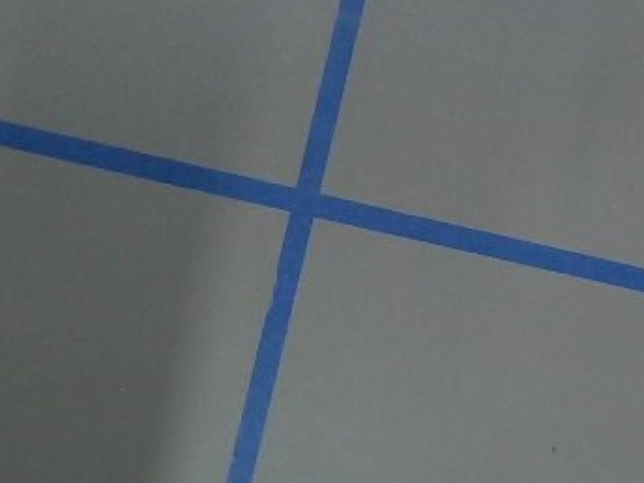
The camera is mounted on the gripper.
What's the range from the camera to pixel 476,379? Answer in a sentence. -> The estimated depth of pixel 476,379 from the camera is 14.3 in.
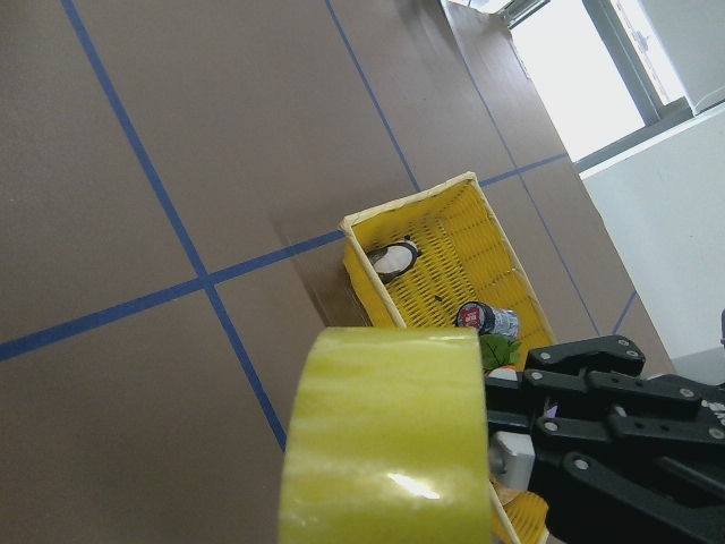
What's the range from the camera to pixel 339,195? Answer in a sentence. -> The estimated depth of pixel 339,195 from the camera is 24.2 in.
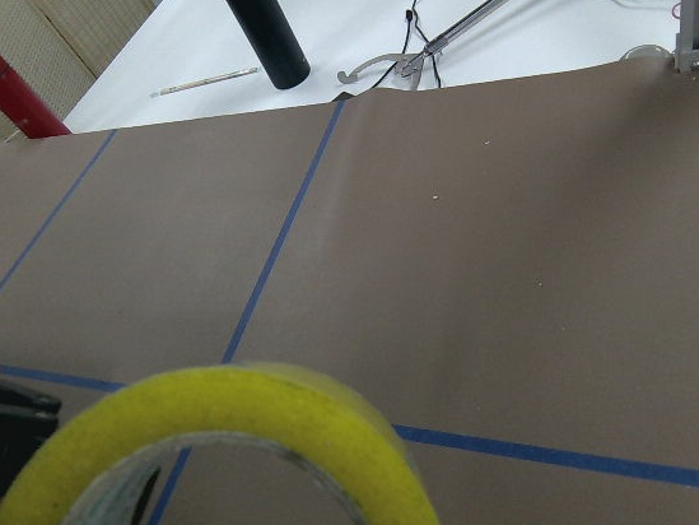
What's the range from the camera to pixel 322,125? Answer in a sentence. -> The estimated depth of pixel 322,125 from the camera is 27.9 in.
